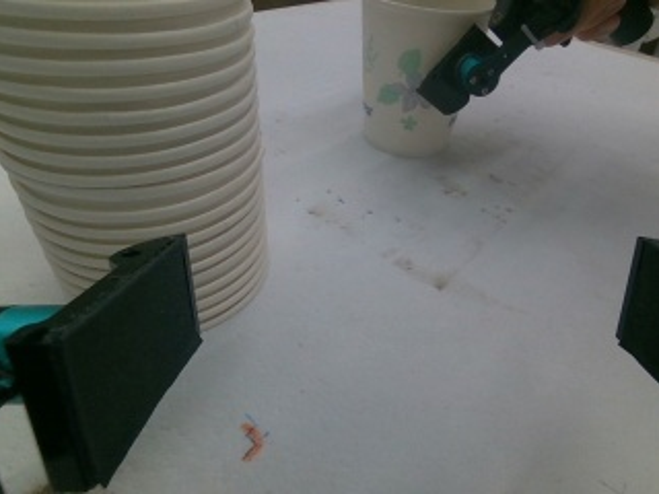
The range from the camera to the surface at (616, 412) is 0.137 m.
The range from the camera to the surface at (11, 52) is 0.099 m.
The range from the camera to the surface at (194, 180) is 0.126 m.
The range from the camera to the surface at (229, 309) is 0.162 m.
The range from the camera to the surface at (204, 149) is 0.123 m.
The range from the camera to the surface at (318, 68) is 0.368 m.
